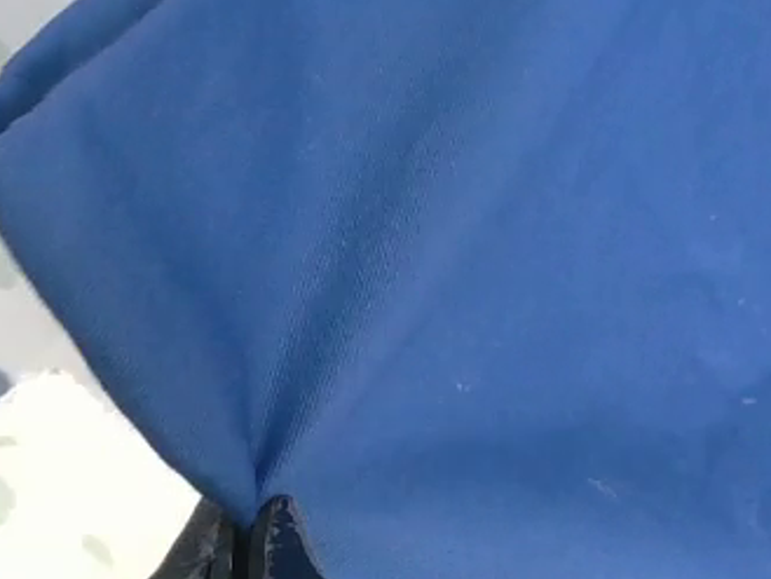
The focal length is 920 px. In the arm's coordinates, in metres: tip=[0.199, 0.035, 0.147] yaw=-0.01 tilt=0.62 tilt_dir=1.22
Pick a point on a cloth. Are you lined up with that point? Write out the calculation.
Cloth: pixel (526, 184)
Going straight down, the gripper lands at: (163, 318)
Error right in the image ≈ 0.086 m
Error up in the image ≈ 0.044 m
Image right, in the arm's axes = (cos(yaw), sin(yaw)) = (cos(-0.01), sin(-0.01)) = (1.000, -0.010)
Image up, in the arm's axes = (-sin(yaw), cos(yaw)) = (0.010, 1.000)
Move = error right · image right + error up · image up = 0.086 · (1.000, -0.010) + 0.044 · (0.010, 1.000) = (0.086, 0.043) m
New position = tip + move = (0.199, 0.035) + (0.086, 0.043) = (0.285, 0.078) m
Distance to move = √(0.086² + 0.043²) = 0.096 m
Lined up (within 0.02 m)? 0.096 ≥ 0.02, so no
